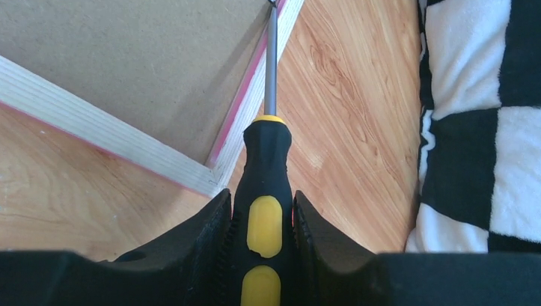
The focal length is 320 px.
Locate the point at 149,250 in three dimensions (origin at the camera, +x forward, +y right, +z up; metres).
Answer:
(0.081, -0.030, -0.024)

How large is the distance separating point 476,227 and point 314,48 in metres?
0.307

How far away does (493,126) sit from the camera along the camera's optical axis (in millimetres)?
369

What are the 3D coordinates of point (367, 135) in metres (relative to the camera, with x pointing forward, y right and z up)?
(0.346, 0.105, 0.019)

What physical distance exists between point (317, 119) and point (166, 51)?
0.472 feet

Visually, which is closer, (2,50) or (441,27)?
(2,50)

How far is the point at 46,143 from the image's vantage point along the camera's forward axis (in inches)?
5.28

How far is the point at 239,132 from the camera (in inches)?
8.23

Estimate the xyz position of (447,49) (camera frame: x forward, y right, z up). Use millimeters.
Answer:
(384, 215, 126)

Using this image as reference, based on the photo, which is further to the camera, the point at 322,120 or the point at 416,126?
the point at 416,126

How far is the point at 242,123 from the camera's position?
0.210m

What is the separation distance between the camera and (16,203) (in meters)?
0.128

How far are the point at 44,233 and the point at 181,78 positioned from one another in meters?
0.097

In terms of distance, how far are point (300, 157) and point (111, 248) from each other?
0.152 meters

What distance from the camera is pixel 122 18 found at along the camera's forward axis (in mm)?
151

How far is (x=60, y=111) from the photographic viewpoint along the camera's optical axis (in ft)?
0.449

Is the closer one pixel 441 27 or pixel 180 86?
pixel 180 86

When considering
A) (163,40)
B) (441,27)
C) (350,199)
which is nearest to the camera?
(163,40)

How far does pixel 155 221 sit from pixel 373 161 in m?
0.262

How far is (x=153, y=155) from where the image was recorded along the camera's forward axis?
169mm

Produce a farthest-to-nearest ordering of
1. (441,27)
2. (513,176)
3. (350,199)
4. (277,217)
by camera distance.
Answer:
(441,27)
(513,176)
(350,199)
(277,217)

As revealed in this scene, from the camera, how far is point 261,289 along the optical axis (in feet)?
0.306

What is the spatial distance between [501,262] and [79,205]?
15.8 cm
